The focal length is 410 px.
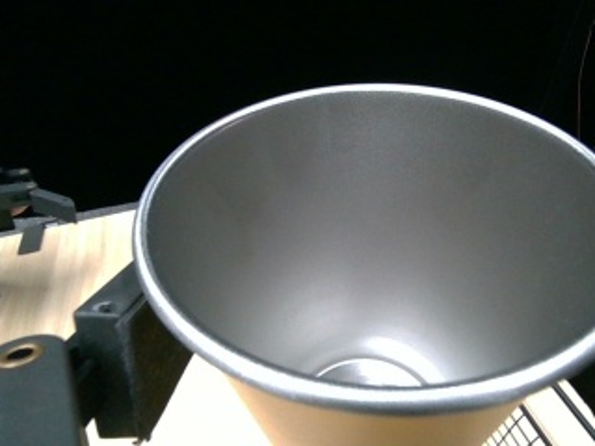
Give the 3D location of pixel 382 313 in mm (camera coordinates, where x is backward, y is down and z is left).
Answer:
(-133, 30, -28)

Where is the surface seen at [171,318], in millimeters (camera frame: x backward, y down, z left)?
(-54, 12, 16)

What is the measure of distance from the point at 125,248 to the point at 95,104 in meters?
0.434

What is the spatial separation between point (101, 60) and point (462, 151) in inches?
31.25

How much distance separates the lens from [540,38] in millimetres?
1181

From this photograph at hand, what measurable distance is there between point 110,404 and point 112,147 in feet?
2.805

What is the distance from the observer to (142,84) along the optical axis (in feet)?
2.590

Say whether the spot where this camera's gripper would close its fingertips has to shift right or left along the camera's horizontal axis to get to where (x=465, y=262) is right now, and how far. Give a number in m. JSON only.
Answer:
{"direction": "right", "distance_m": 0.027}

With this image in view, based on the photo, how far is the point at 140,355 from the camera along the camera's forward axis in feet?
0.223

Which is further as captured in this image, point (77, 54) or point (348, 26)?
point (348, 26)

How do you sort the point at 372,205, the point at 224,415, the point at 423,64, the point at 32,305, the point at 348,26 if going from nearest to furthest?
the point at 372,205 < the point at 224,415 < the point at 32,305 < the point at 348,26 < the point at 423,64

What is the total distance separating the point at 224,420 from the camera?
318mm

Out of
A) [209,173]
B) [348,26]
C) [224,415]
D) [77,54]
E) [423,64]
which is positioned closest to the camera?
[209,173]

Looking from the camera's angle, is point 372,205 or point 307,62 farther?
point 307,62

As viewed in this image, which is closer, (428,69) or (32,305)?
(32,305)

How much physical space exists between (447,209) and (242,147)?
5.4 centimetres

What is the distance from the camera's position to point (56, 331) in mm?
388

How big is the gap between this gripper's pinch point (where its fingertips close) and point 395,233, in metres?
0.014

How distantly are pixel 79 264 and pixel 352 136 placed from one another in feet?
1.417

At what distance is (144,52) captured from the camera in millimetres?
759

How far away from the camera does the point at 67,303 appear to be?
0.412 metres

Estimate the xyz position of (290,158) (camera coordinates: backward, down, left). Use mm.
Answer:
(-102, -16, 1)

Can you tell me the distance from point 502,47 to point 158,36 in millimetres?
966

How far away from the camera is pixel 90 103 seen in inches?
30.17

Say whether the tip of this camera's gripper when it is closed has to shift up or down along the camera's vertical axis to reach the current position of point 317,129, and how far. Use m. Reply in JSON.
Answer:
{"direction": "up", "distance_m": 0.030}

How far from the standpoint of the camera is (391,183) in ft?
0.357

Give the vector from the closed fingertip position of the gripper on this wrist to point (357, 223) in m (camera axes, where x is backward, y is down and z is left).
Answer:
(-0.006, -0.006, -0.001)
